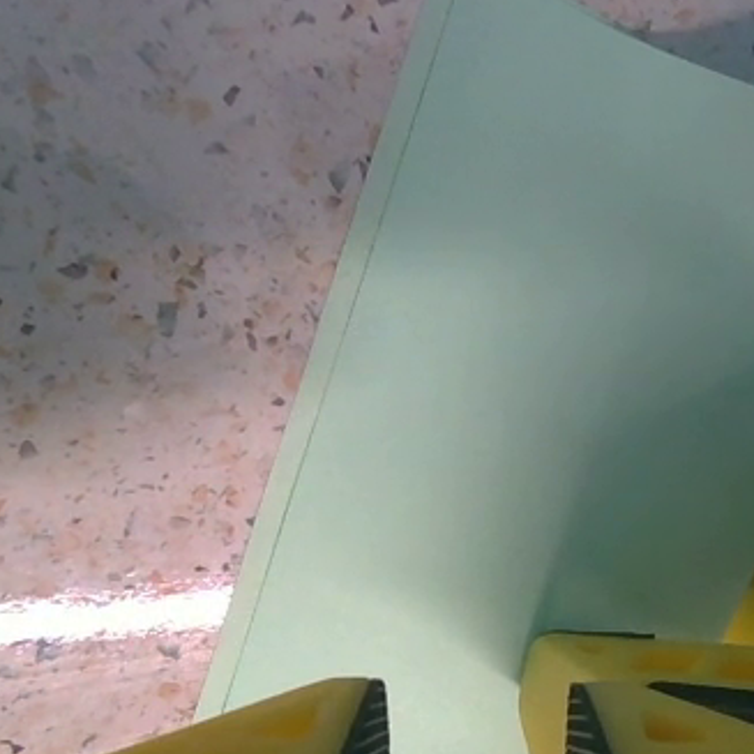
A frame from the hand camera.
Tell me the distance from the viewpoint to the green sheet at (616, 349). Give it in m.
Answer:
0.143 metres
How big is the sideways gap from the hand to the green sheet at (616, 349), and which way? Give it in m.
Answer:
0.022 metres right
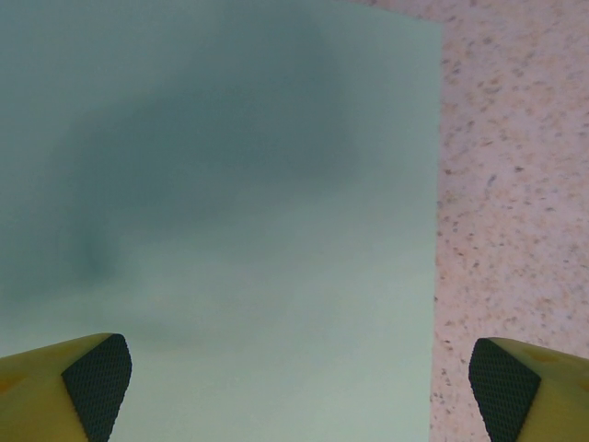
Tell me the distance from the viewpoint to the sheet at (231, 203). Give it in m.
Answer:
0.127 metres
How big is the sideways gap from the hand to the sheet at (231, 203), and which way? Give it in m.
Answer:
0.024 metres left
